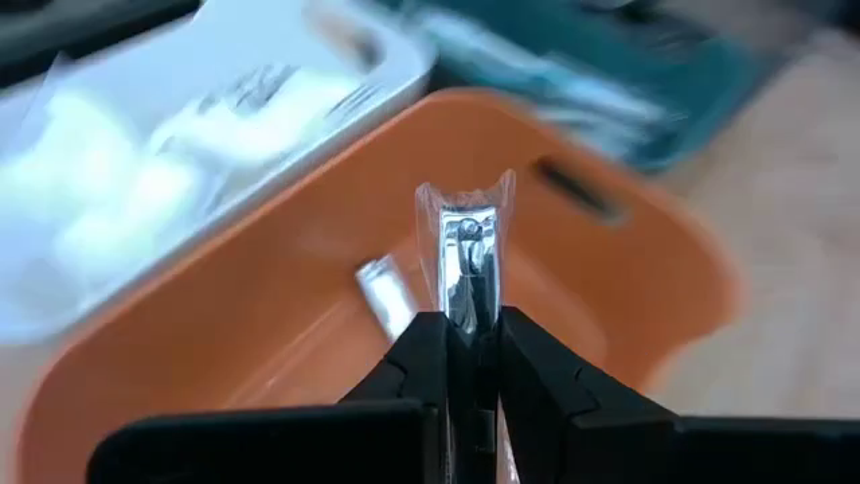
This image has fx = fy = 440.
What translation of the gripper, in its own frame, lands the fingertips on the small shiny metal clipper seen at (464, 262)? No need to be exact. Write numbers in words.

Left three millimetres; up nineteen millimetres; back six millimetres.

